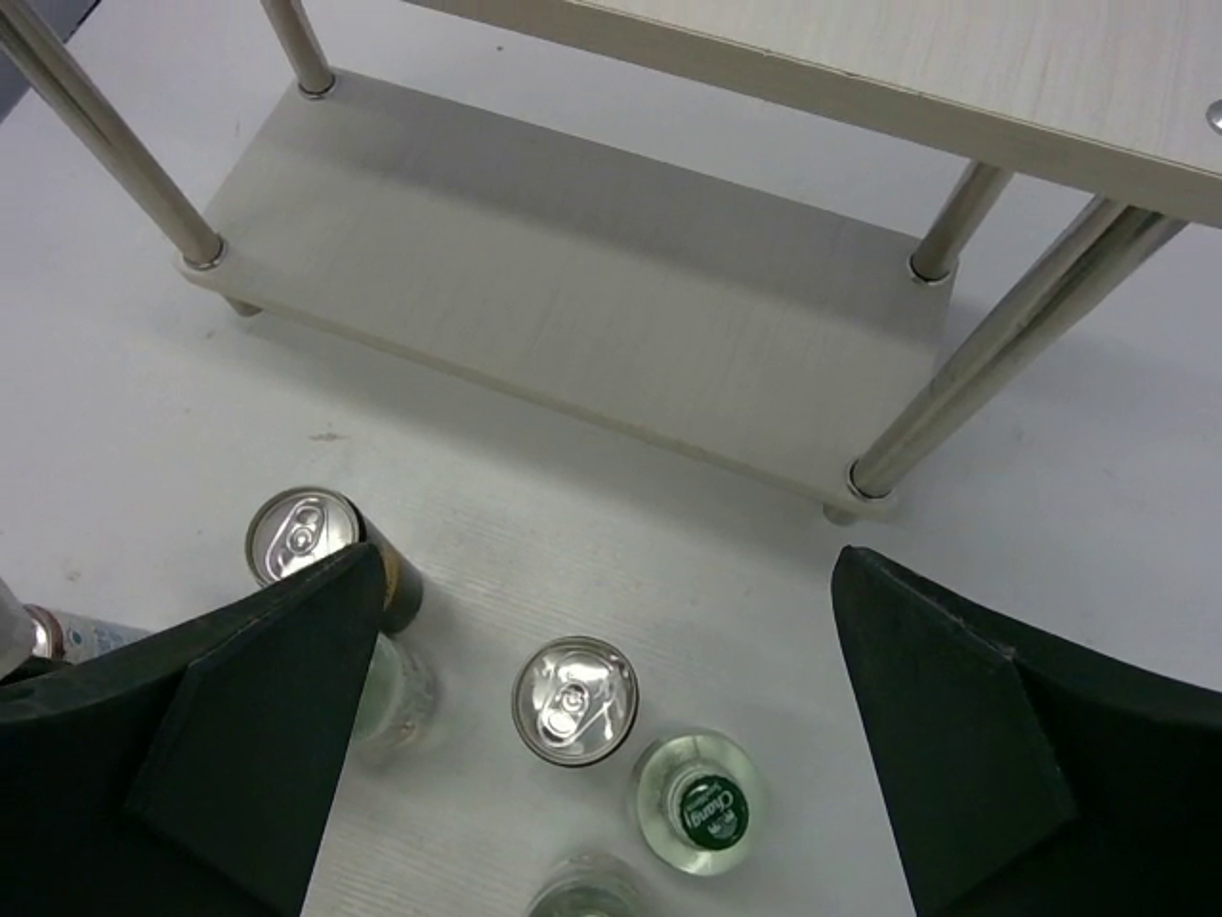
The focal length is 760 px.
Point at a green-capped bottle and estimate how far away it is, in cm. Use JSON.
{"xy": [697, 807], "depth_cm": 29.3}
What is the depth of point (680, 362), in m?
0.476
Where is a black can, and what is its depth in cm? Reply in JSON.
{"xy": [575, 702], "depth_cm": 32.9}
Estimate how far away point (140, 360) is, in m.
0.551
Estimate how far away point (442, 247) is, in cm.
50.7
